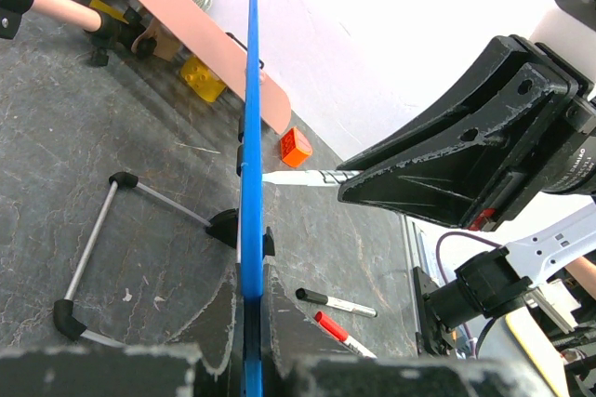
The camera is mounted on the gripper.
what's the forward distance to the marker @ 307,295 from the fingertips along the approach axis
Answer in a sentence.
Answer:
The forward offset of the marker @ 307,295 from the gripper's fingertips along the approach axis is 13.1cm.
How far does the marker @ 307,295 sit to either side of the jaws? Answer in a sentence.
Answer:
In the left-right direction, the marker @ 307,295 is displaced from the claw by 5.2cm to the right.
